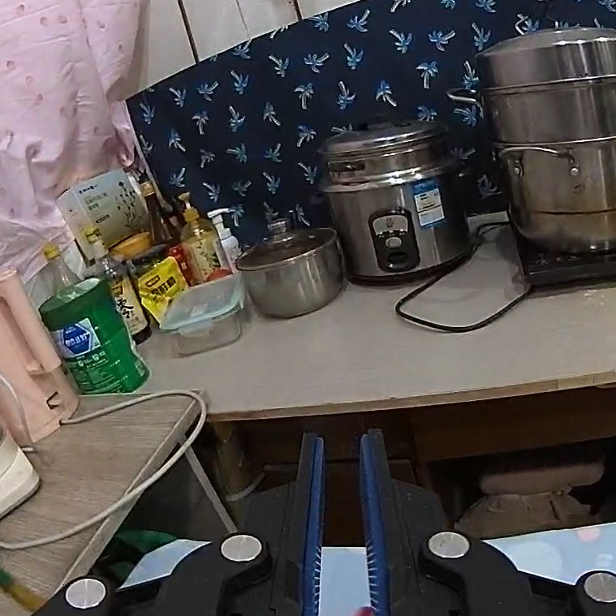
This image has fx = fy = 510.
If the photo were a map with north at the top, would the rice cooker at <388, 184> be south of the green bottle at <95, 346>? No.
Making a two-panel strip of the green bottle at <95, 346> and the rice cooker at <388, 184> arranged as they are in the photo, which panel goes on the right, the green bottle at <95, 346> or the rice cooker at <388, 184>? The rice cooker.
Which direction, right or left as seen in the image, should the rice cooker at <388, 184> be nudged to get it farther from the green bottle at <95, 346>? Right.
